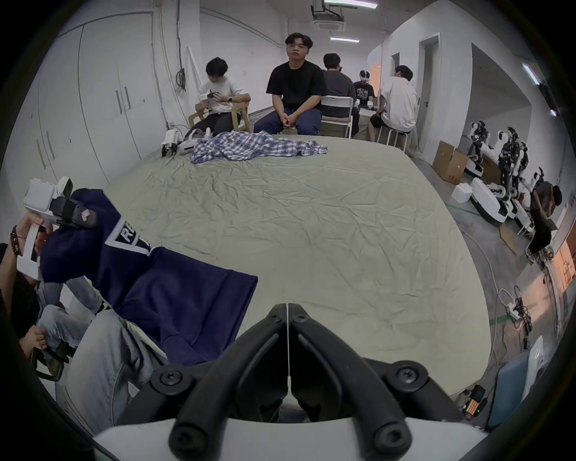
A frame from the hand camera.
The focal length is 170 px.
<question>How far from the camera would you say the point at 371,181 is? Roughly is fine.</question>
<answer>54 centimetres</answer>
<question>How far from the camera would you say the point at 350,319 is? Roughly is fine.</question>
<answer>24 centimetres</answer>
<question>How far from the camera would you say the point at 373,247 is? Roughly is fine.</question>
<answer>34 centimetres</answer>
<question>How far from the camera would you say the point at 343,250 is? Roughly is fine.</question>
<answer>34 centimetres</answer>
